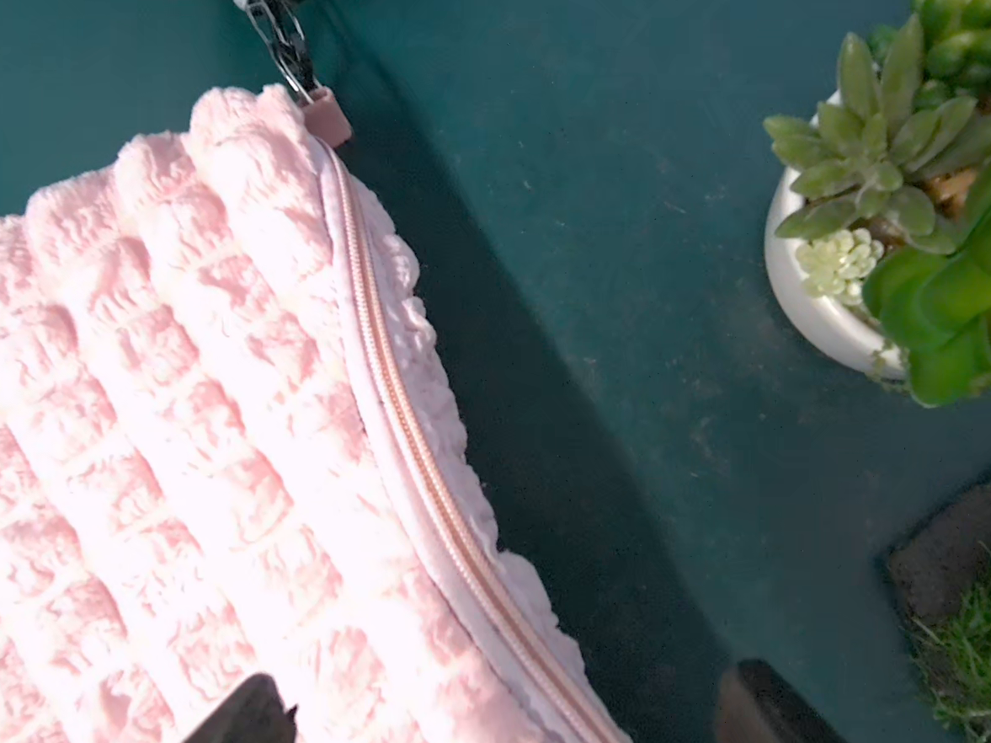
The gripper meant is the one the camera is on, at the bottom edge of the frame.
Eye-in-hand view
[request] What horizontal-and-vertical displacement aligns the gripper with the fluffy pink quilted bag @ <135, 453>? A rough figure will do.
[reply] Lining the jaws up with the fluffy pink quilted bag @ <135, 453> requires a translation of 9 centimeters to the left and 1 centimeter up.
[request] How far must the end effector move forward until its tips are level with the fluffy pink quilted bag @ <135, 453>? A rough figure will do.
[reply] The approach depth from the fingertips to the fluffy pink quilted bag @ <135, 453> is about 6 centimeters.
